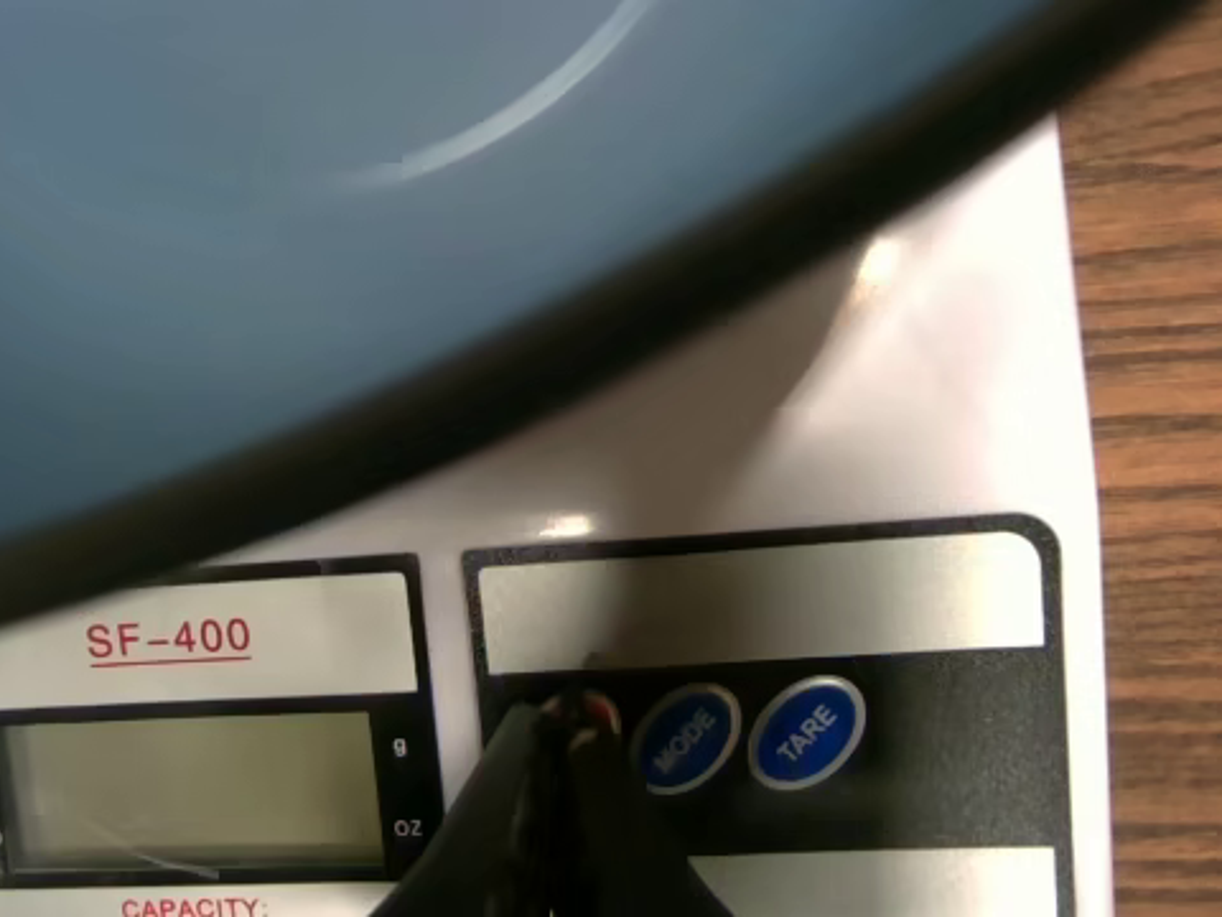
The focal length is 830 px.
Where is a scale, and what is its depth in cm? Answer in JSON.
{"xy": [948, 383], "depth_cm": 9.4}
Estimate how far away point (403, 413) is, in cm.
10.3
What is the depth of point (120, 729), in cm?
10.6
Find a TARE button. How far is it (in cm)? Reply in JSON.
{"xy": [805, 729], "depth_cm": 9.7}
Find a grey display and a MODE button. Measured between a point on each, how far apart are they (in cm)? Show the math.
Grey display: pixel (187, 783), depth ≈ 10.6 cm
MODE button: pixel (686, 739), depth ≈ 9.8 cm
Gap across the image ≈ 6.3 cm
Depth gap = 10.6 - 9.8 = 0.8 cm
Total distance = sqrt(gap across the image^2 + depth gap^2) = sqrt(6.3^2 + 0.8^2) = 6.4 cm
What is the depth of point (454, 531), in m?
0.10
